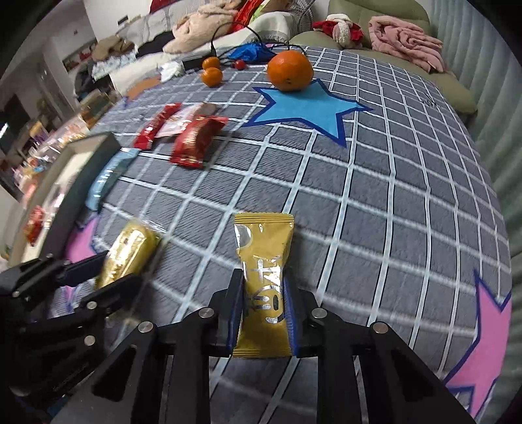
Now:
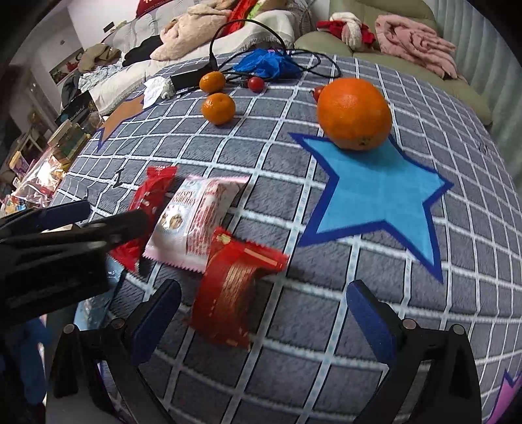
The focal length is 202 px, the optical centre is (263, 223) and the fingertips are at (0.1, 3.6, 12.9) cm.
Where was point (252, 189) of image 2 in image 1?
[223, 109]
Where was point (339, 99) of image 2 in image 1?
[275, 61]
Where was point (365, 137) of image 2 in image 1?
[289, 78]
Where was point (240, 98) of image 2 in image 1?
[228, 73]
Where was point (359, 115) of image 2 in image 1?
[283, 66]
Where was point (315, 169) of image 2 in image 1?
[262, 100]
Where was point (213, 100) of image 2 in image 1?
[207, 71]
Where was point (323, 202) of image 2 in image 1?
[261, 111]
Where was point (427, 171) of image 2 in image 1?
[348, 101]
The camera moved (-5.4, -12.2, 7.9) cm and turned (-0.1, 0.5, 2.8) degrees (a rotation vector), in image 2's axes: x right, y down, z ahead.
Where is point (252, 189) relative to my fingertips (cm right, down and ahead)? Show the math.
In image 1: (223, 109)
Lens distortion: too large to triangulate
Depth ≈ 15.2 cm
Right of the camera = (x - centre x) · depth / focal length = (252 - 263) · 15.2 / 202 = -0.8 cm
Down from the camera = (y - centre y) · depth / focal length = (189 - 223) · 15.2 / 202 = -2.6 cm
Offset = (right, down, depth) - fingertips = (-0.8, -2.6, 15.2) - (0.1, 3.6, 12.9) = (-0.9, -6.2, 2.3) cm
Would closing now pinch that exact spot? no
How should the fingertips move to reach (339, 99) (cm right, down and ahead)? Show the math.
In image 1: (275, 61)
Lens distortion: too large to triangulate
Depth ≈ 12.3 cm
Right of the camera ≈ 5.8 cm
Down from the camera ≈ -9.3 cm
Offset = (right, down, depth) - fingertips = (5.8, -9.3, 12.3) - (0.1, 3.6, 12.9) = (5.7, -12.9, -0.6) cm
Would closing now pinch that exact spot? no
